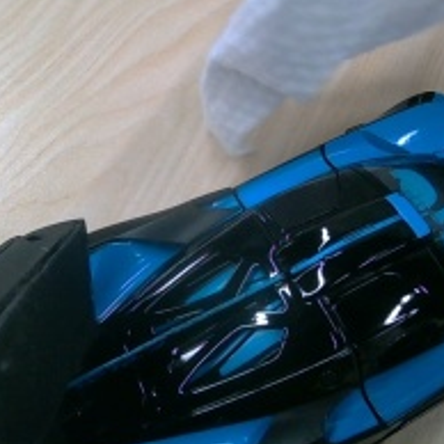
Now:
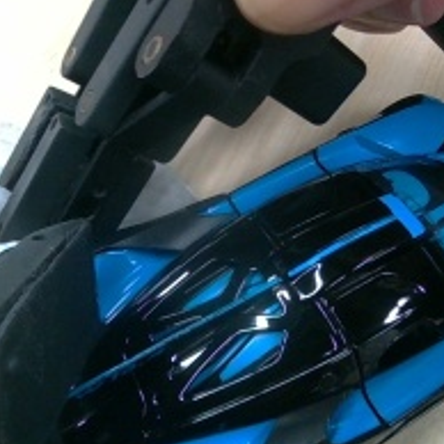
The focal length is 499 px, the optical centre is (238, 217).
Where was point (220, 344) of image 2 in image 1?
[221, 339]
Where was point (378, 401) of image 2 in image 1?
[377, 400]
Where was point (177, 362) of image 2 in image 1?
[177, 355]
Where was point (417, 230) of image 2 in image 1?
[423, 230]
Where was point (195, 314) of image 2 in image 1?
[198, 308]
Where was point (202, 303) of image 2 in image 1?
[204, 297]
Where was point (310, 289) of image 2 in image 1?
[312, 287]
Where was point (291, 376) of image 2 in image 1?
[292, 373]
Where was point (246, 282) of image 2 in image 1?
[248, 278]
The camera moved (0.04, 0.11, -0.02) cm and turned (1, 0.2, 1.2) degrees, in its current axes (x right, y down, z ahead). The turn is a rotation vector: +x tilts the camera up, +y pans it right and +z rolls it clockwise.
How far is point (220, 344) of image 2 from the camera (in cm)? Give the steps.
In image 1: (221, 339)
Lens distortion: small
Without the rotation = (221, 339) rotated by (-1, -0.2, -1.2) degrees = (222, 349)
Shift in y = 349 - 344 = 5 px, too small to triangulate
Estimated depth: about 9.2 cm
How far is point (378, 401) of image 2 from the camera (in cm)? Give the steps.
In image 1: (377, 400)
Lens distortion: small
Without the rotation = (377, 400) rotated by (-1, -0.2, -1.2) degrees = (380, 407)
Shift in y = 407 - 401 = 6 px, too small to triangulate
Estimated depth: about 9.4 cm
